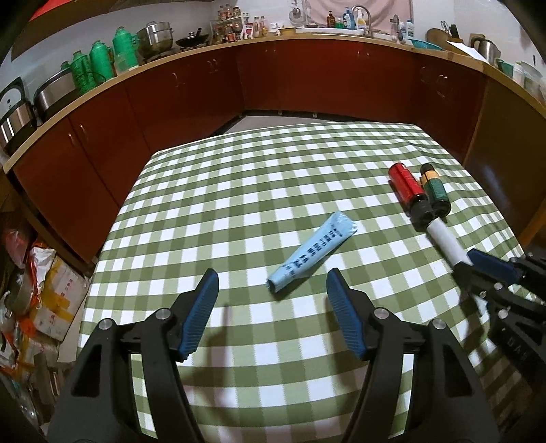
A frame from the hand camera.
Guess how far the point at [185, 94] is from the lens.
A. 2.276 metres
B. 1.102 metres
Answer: B
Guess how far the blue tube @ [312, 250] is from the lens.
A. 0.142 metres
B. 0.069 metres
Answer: A
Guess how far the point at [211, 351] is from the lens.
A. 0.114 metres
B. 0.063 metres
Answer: A
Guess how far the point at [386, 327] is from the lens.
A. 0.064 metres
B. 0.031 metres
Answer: A
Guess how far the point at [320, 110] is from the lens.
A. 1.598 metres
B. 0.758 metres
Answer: A
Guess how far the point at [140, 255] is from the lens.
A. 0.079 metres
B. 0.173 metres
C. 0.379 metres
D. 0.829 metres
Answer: B
